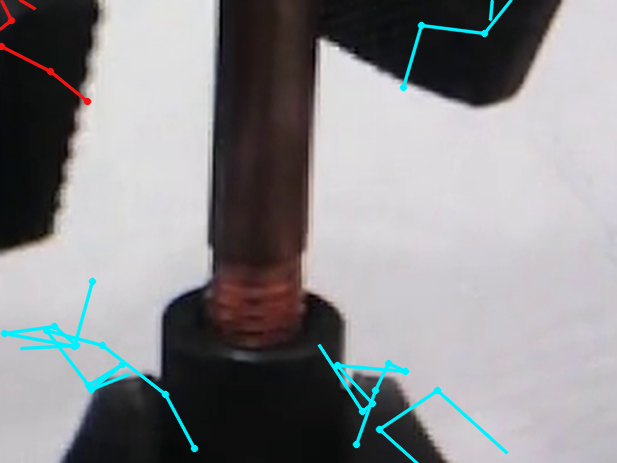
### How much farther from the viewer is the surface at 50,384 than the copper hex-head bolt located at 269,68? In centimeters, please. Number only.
35.2

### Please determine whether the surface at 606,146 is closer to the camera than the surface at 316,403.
No

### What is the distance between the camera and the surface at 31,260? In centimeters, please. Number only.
47.7

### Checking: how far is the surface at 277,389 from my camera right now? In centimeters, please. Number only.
10.0

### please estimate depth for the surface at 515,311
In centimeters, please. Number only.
43.4

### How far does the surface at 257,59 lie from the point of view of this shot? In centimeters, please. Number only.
9.3

